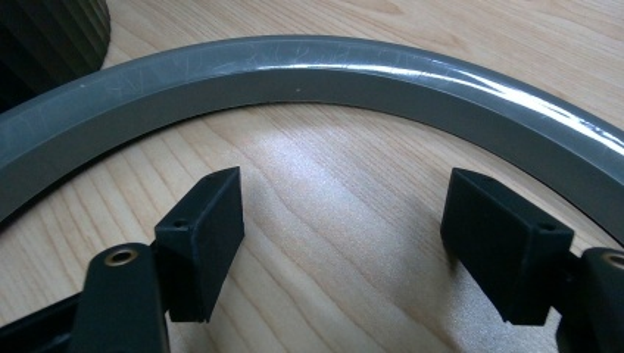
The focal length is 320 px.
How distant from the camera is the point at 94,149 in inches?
4.52

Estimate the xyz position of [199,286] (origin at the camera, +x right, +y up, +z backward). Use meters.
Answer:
(-0.023, -0.023, -0.066)

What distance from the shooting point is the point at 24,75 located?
0.368ft

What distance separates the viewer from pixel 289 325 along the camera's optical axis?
9.3 centimetres

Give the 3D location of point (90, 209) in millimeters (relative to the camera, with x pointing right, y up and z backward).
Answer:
(-77, -11, -111)

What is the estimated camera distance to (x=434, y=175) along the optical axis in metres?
0.116

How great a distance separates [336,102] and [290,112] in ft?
0.063

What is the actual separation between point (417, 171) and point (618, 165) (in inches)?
2.30

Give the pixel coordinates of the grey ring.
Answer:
(309,75)

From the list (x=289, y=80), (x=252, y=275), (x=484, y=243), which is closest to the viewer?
(x=484, y=243)

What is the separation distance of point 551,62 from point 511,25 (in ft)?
0.092

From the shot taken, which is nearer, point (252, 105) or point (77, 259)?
point (77, 259)

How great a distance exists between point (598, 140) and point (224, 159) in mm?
125

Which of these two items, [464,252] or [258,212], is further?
[258,212]

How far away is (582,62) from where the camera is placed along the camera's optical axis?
5.64 inches

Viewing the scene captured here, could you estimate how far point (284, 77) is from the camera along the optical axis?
0.120m

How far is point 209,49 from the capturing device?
0.385ft

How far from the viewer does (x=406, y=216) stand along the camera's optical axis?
0.109m
